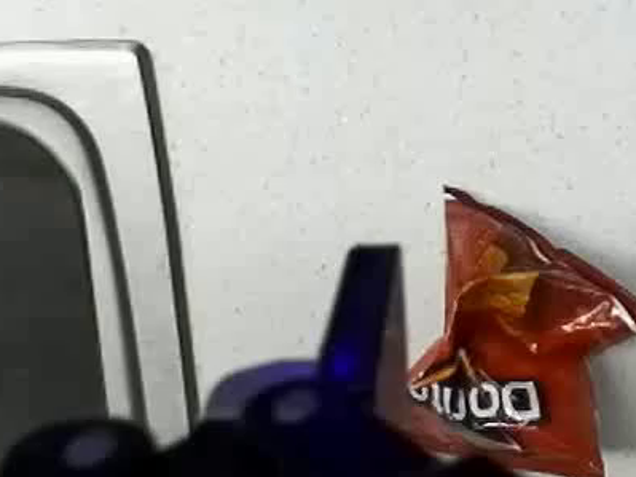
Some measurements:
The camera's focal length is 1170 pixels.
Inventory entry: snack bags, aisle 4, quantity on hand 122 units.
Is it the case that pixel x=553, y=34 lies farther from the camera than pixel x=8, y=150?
No

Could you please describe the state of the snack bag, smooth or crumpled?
The snack bag is crumpled.

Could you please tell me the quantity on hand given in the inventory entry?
122 units

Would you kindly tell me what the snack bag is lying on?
A speckled surface

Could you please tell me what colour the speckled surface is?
The speckled surface is white.

